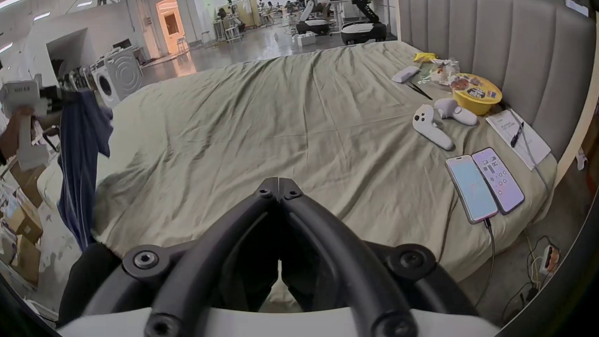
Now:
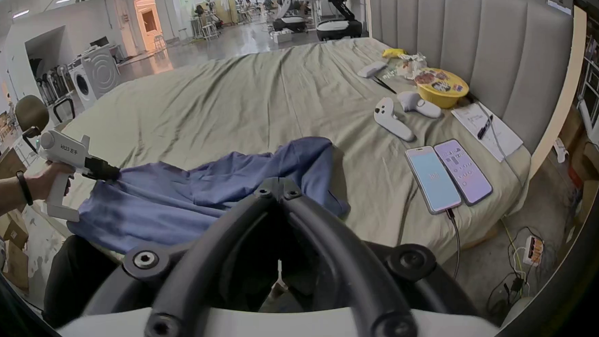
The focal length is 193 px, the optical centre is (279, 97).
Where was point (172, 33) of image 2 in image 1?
[195, 36]
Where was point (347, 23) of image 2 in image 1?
[372, 25]
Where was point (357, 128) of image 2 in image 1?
[397, 136]
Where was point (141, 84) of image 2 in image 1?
[166, 86]
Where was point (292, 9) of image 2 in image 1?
[315, 11]
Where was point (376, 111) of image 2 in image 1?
[416, 118]
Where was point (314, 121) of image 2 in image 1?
[353, 128]
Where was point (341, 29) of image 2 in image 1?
[365, 31]
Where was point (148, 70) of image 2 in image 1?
[171, 73]
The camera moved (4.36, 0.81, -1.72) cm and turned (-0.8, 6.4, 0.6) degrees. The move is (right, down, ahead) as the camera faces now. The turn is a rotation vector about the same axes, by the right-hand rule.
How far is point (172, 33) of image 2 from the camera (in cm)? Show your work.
In image 1: (195, 36)
Lens distortion: too large to triangulate
Depth ≈ 626.4 cm
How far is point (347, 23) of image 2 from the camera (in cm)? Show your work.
In image 1: (372, 25)
Lens distortion: too large to triangulate
Depth ≈ 268.0 cm
